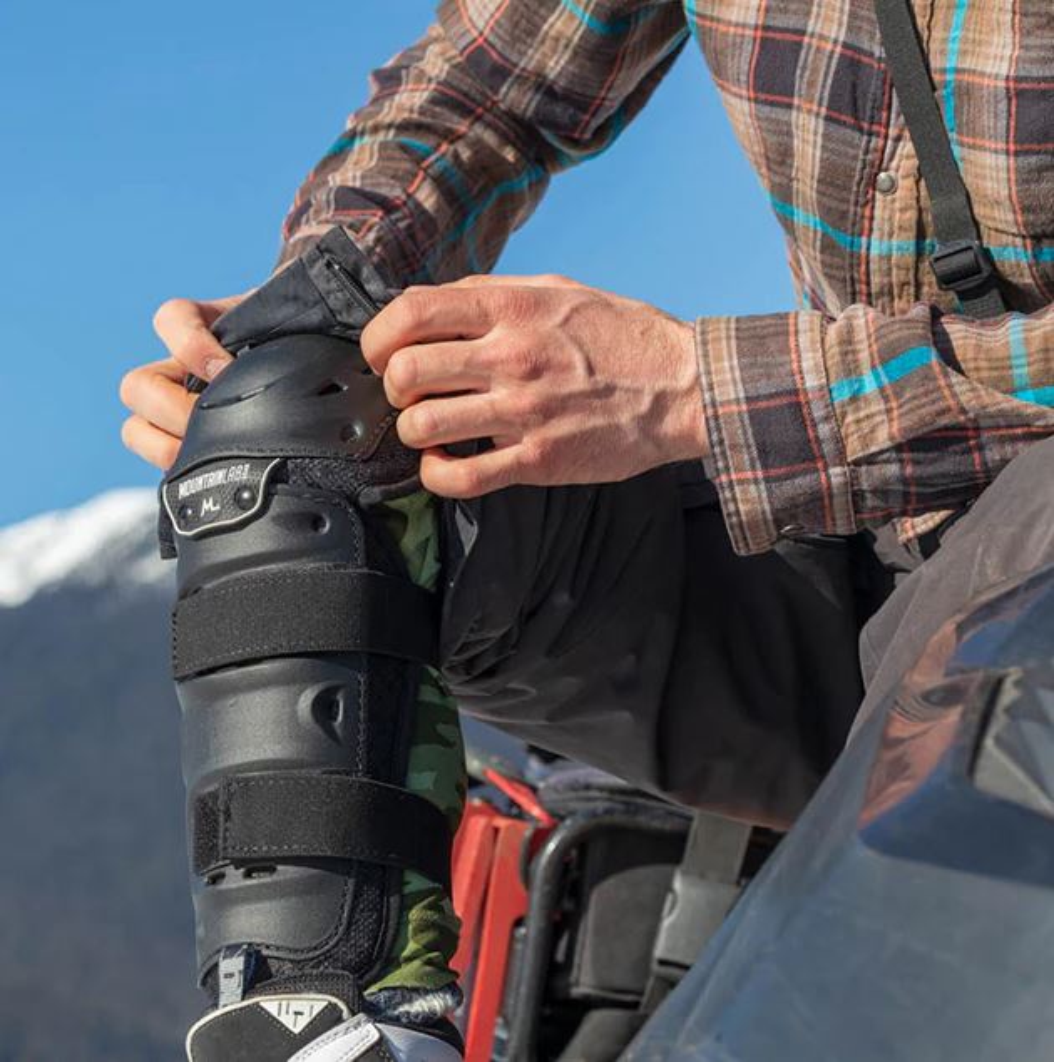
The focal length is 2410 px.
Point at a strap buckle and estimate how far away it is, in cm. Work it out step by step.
Location: (962, 265)
Endpoints: (931, 265), (994, 266)
Apparent size = √((994 - 931)² + (266 - 265)²) = 63 px
Actual size ≈ 3.2 cm
Depth = focal length · actual size / apparent size = 2410 · 3.2 / 63 = 122.4 cm
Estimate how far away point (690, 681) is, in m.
1.308
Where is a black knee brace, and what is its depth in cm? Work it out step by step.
Location: (298, 671)
Endpoints: (288, 340), (303, 987)
Apparent size = √((303 - 288)² + (987 - 340)²) = 647 px
Actual size ≈ 30.1 cm
Depth = focal length · actual size / apparent size = 2410 · 30.1 / 647 = 112.1 cm
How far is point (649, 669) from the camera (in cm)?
128.5
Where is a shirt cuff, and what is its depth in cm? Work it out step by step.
Location: (772, 428)
Endpoints: (752, 316), (792, 536)
Apparent size = √((792 - 752)² + (536 - 316)²) = 224 px
Actual size ≈ 10.8 cm
Depth = focal length · actual size / apparent size = 2410 · 10.8 / 224 = 116.2 cm
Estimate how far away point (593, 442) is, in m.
1.157
